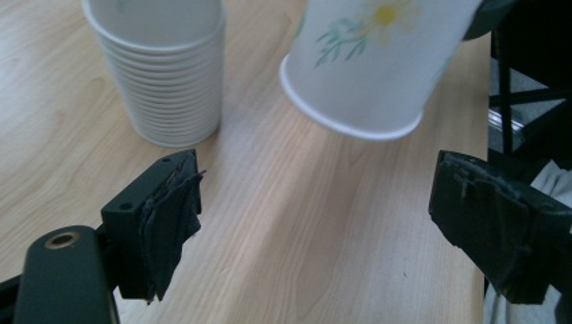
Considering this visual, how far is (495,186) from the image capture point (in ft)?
0.239

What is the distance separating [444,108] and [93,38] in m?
0.351

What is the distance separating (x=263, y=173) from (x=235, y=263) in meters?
0.071

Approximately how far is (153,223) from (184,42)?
114 millimetres

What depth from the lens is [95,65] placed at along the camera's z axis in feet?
0.817

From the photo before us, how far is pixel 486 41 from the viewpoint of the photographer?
0.395m

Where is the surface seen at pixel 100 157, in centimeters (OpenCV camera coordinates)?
(-13.5, -0.4, 21.1)

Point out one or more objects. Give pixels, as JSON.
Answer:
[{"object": "held cup", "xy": [378, 61]}]

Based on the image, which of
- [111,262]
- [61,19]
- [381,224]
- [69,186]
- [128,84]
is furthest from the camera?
[61,19]

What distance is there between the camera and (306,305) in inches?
7.52

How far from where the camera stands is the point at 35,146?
8.10 inches

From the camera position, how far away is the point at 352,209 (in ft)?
0.760

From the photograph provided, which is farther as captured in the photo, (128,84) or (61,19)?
(61,19)

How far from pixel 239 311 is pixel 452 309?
0.152 metres

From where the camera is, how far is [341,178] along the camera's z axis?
0.244m

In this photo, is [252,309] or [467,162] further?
[252,309]

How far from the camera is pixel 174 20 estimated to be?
5.50 inches

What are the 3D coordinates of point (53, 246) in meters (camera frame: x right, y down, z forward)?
(-0.050, 0.018, 0.062)
